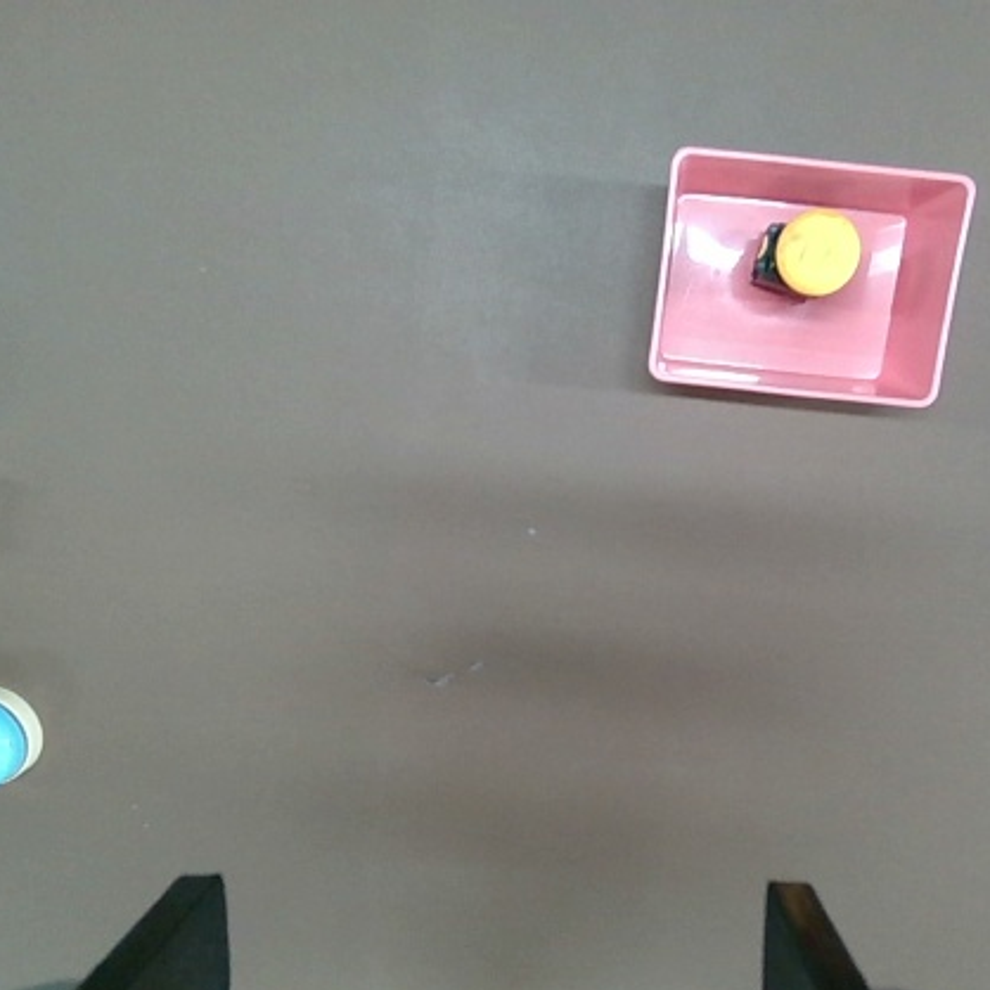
Perspective aside, which is smaller, the yellow cap at 820,249 or the pink box at 856,344?
the yellow cap
The pink box at 856,344 needs to end up where the yellow cap at 820,249 is; how far left/right, up/down and forward/back should it go by the camera's axes? I need it in centimeters.
4.5 centimeters left, then 2.2 centimeters up, then 8.9 centimeters back
